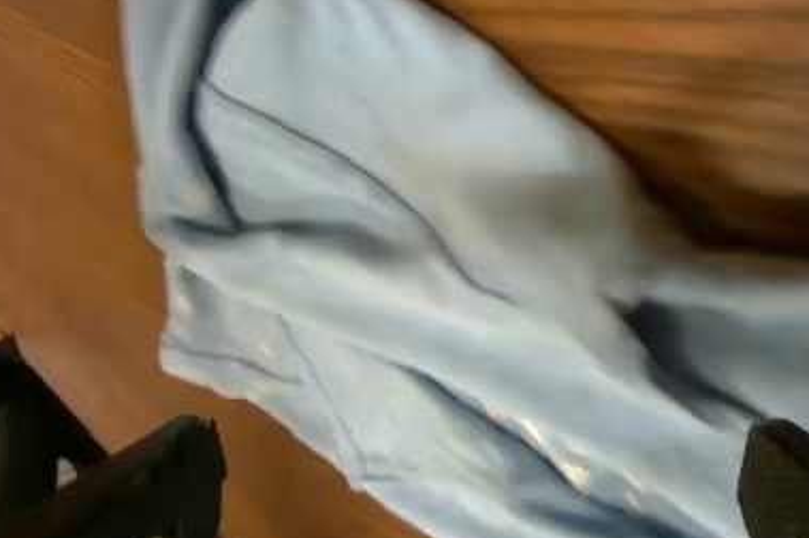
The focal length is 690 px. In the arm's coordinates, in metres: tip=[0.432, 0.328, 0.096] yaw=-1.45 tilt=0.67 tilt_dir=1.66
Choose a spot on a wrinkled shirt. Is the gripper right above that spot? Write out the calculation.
Wrinkled shirt: at (442, 265)
Going straight down, the gripper lands at: (741, 214)
Gap right in the image ≈ -0.078 m
Gap up in the image ≈ -0.032 m
Image right, in the arm's axes = (cos(yaw), sin(yaw)) = (cos(-1.45), sin(-1.45)) = (0.121, -0.993)
Image up, in the arm's axes = (-sin(yaw), cos(yaw)) = (0.993, 0.121)
Move = gap right × image right + gap up × image up = -0.078 × (0.121, -0.993) + (-0.032) × (0.993, 0.121) = (-0.041, 0.074) m
Goal = tip + move = (0.432, 0.328) + (-0.041, 0.074) = (0.391, 0.402) m
Distance to move = √((-0.041)² + 0.074²) = 0.085 m
Lined up (within 0.02 m)? 0.085 ≥ 0.02, so no
